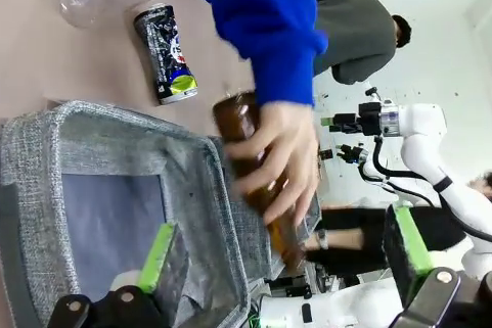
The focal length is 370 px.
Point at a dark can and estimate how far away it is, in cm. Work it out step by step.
Position in the image: (167, 53)
Endpoints: (149, 8), (179, 100)
Span in pixels = √((179 − 149)² + (100 − 8)²) = 97 px
True span ≈ 12.6 cm
Depth = focal length × true span ÷ span in pixels = 370 × 12.6 ÷ 97 = 48.1 cm
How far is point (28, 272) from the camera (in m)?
0.19
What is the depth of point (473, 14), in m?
3.47
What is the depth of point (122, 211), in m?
0.35
